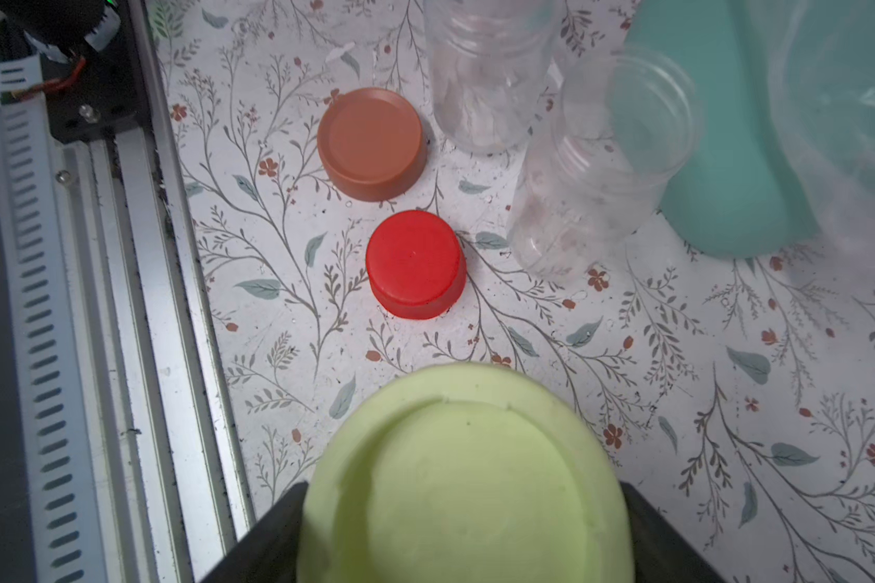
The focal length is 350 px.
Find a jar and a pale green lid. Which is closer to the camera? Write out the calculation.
Jar: at (488, 37), depth ≈ 19.6 cm
Pale green lid: at (468, 522), depth ≈ 8.5 cm
Depths: 8.5 < 19.6
Closer: pale green lid
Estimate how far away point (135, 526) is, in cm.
22.5
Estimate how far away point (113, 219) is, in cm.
27.2
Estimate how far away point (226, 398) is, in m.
0.247
